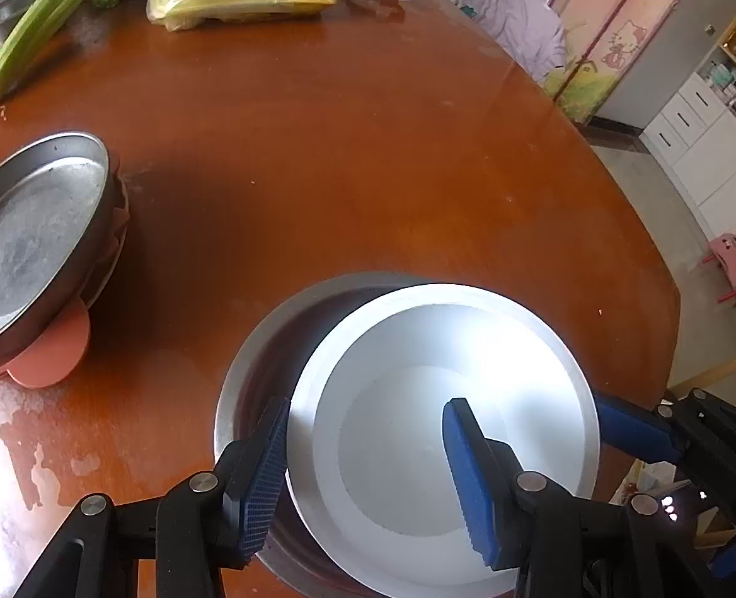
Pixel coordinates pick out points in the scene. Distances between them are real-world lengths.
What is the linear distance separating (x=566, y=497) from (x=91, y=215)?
18.9 centimetres

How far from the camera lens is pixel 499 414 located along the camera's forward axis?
5.99 inches

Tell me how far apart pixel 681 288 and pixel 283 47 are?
2269 mm

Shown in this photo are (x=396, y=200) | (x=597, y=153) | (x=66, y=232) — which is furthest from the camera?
(x=597, y=153)

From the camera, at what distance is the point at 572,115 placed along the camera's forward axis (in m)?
1.943

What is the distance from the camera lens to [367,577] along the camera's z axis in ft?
0.298

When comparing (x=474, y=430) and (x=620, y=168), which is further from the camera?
(x=620, y=168)

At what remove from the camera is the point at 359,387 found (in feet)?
0.478

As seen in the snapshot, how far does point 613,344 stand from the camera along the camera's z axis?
9.94 inches

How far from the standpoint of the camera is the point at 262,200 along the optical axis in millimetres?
234

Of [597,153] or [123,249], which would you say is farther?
[597,153]

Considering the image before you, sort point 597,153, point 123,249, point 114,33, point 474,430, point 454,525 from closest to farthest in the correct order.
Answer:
point 474,430 → point 454,525 → point 123,249 → point 114,33 → point 597,153

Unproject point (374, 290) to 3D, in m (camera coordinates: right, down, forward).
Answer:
(0.003, -0.004, 0.173)

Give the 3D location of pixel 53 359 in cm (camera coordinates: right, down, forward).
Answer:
(-12.9, 2.4, 12.0)

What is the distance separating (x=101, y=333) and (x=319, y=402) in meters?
0.139

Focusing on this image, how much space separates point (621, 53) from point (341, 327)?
7.810 feet

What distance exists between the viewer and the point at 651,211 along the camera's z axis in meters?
1.900

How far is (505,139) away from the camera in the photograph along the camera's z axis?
0.339 metres

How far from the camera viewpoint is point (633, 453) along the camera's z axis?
0.115 metres

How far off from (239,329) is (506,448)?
14.5cm

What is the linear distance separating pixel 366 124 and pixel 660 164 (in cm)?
314.9

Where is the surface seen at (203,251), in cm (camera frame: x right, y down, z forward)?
(-9.4, -2.7, 20.8)

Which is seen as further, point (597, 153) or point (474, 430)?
point (597, 153)
